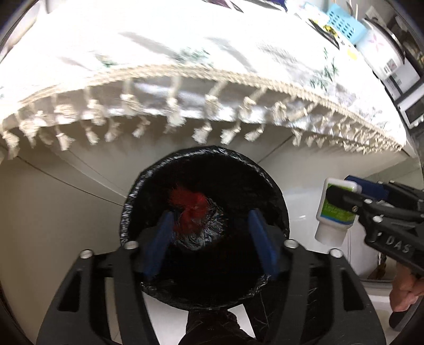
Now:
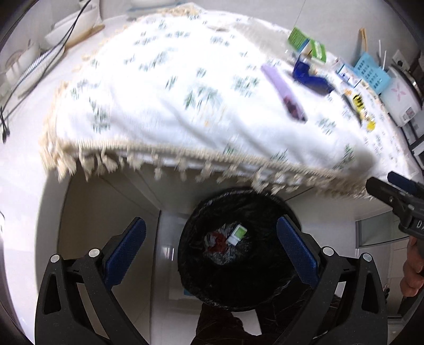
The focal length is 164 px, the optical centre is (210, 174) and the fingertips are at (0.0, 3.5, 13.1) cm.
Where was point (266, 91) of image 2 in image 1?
out of view
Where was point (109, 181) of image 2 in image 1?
[37, 164]
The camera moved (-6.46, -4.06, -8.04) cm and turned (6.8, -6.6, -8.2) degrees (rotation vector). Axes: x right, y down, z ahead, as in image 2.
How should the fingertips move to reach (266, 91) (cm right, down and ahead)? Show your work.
Same point in image 1: out of view, so can't triangulate
Depth by eye ~ 16.7 cm
Right of the camera ~ 6.6 cm
Down from the camera ~ -9.8 cm
From the fingertips = (right, down, depth) - fingertips = (6.6, -9.8, 16.7) - (0.0, 3.5, 13.1) = (6.6, -13.3, 3.6) cm
Would closing now pinch that exact spot? no
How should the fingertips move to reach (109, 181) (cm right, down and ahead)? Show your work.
Same point in image 1: (37, 164)
Lens distortion: too large to triangulate
Depth by eye ~ 28.2 cm
Right of the camera ~ -20.1 cm
Down from the camera ~ 1.3 cm
From the fingertips = (right, down, depth) - fingertips = (-20.1, 1.3, 28.2) - (0.0, 3.5, 13.1) = (-20.1, -2.2, 15.1) cm
Would closing now pinch that exact spot? no
